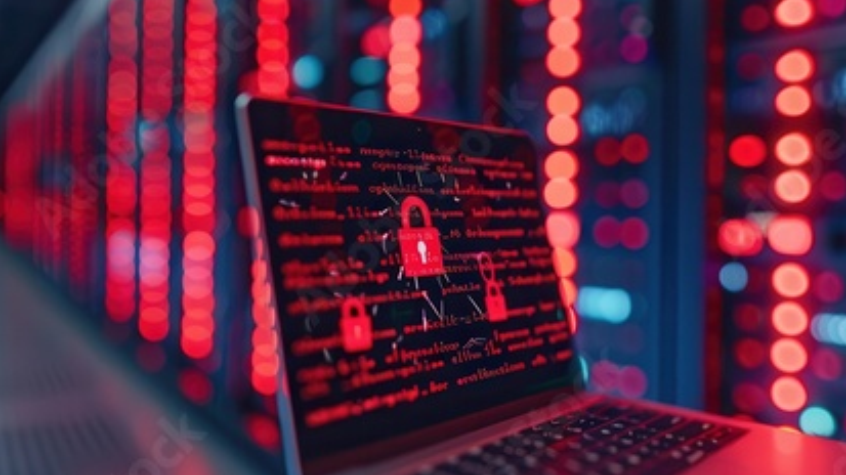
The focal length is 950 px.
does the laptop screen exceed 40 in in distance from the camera no
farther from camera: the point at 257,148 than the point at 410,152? no
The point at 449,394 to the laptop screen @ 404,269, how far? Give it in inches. The distance is about 3.3 in.
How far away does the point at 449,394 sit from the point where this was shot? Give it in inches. Roughly 23.4 in from the viewpoint.
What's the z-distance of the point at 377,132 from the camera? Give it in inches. I'd estimate 24.1 in.
